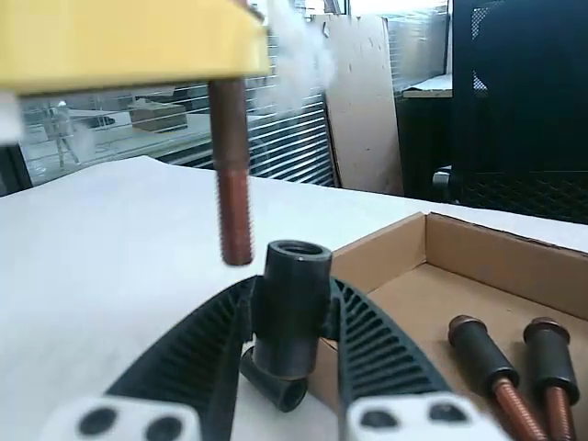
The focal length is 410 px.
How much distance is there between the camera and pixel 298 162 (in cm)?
104.3

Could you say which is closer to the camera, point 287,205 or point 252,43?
point 252,43

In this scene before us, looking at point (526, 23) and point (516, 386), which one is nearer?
point (516, 386)

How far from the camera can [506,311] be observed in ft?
0.847

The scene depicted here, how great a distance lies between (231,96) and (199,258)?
276mm

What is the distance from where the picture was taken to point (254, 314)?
12.2 centimetres

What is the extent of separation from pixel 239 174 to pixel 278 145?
93.4 cm

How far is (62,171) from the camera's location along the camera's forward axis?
0.723 metres

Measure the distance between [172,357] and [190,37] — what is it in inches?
2.55

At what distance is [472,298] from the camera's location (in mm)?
274

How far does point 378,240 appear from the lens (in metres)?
0.275

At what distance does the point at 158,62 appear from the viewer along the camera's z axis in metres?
0.061

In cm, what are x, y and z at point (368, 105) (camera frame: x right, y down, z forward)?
(19.6, -34.0, 121.9)

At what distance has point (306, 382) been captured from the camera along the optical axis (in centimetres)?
20.7

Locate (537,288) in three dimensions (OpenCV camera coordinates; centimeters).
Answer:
(14.7, 4.3, 26.1)

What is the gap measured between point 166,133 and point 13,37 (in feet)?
2.965

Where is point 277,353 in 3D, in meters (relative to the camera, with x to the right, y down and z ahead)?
(-0.007, 0.038, 0.120)

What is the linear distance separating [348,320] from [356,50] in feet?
3.821

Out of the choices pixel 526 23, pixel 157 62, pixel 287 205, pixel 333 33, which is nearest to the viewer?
pixel 157 62

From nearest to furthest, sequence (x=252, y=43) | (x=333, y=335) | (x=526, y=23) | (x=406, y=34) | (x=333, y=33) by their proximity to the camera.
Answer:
(x=252, y=43)
(x=333, y=335)
(x=526, y=23)
(x=333, y=33)
(x=406, y=34)

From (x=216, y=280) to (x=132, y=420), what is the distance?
0.247 m

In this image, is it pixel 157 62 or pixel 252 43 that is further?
pixel 252 43

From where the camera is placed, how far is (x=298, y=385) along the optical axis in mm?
203
